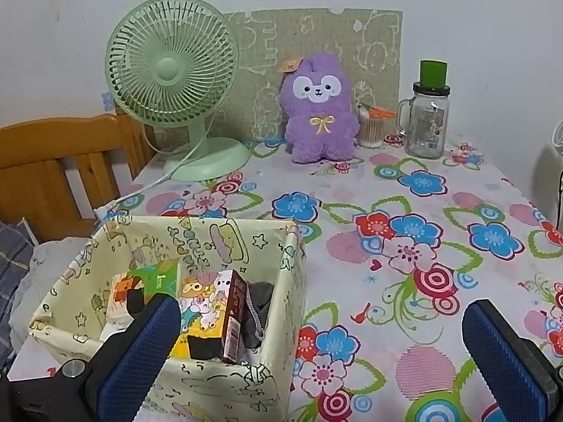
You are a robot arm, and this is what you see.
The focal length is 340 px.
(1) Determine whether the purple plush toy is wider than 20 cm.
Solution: Nope.
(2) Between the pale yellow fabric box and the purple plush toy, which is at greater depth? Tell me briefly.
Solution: The purple plush toy, I'd say.
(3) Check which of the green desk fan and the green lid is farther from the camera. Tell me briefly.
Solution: My answer is the green lid.
